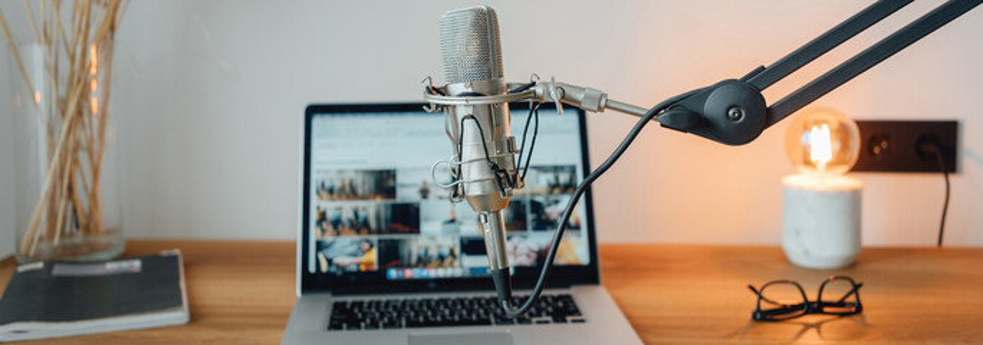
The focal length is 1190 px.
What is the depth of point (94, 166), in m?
1.539
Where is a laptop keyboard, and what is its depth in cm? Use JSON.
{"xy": [446, 314], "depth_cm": 135.9}
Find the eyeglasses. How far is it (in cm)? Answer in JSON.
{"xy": [801, 305], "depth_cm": 137.1}
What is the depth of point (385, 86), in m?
1.645
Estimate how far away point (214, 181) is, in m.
1.680
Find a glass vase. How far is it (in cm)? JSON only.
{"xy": [63, 157], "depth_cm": 150.4}
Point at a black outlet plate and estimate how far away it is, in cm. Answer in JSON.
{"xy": [907, 145], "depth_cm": 165.6}
